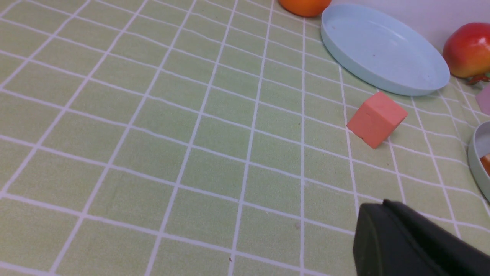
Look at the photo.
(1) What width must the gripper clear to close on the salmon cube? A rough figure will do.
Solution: Something like 4 cm.
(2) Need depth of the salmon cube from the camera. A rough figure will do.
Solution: The depth is 31 cm.
